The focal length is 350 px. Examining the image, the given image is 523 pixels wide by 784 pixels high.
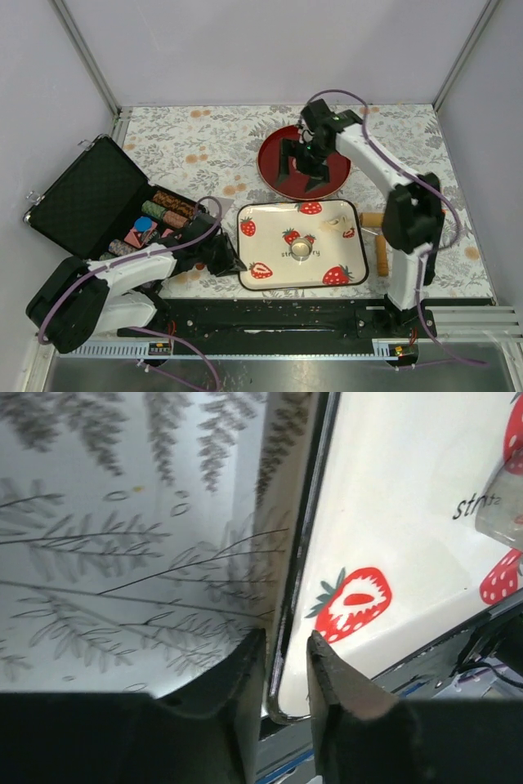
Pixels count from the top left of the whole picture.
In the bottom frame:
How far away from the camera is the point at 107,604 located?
103mm

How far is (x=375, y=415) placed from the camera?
4.48 inches

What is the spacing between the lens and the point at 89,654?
0.359ft

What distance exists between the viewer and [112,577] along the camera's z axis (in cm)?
9.9

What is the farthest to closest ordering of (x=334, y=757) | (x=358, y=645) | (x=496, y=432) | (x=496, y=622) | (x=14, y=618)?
(x=496, y=622) > (x=358, y=645) > (x=496, y=432) > (x=14, y=618) > (x=334, y=757)

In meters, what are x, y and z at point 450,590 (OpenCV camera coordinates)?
(0.136, 0.001, 0.243)

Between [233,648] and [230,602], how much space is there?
26 millimetres

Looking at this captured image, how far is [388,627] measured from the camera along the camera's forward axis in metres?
0.218

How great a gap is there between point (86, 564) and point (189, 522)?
29 millimetres

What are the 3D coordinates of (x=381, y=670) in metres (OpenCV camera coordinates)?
(0.090, 0.061, 0.255)

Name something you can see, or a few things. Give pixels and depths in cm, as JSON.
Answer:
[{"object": "strawberry tray", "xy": [398, 490], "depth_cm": 14.4}]

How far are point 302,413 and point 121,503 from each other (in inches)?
2.22

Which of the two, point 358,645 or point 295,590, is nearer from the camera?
point 295,590

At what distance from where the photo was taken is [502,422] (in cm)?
15.8

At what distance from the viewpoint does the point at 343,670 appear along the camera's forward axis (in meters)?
0.095

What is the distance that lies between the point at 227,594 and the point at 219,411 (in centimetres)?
6.0

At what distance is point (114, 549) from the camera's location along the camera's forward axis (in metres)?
0.095

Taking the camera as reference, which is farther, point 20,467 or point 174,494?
point 174,494
